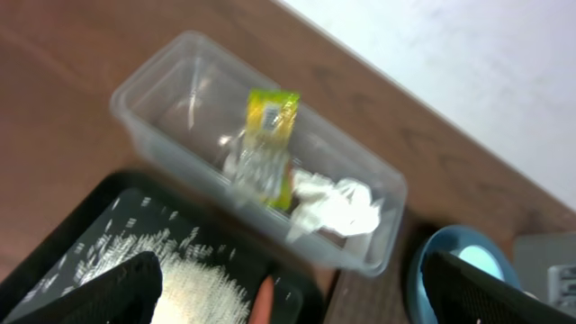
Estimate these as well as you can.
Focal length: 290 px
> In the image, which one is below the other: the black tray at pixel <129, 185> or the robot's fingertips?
The robot's fingertips appear below the black tray at pixel <129, 185> in the image.
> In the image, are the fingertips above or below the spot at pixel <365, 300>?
In the image, the fingertips are above the spot at pixel <365, 300>.
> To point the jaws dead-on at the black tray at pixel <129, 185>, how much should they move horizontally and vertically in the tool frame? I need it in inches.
The gripper should go 7.0 in to the left and 3.6 in down.
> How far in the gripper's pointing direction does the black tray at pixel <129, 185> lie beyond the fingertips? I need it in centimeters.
Something like 20.6 cm.
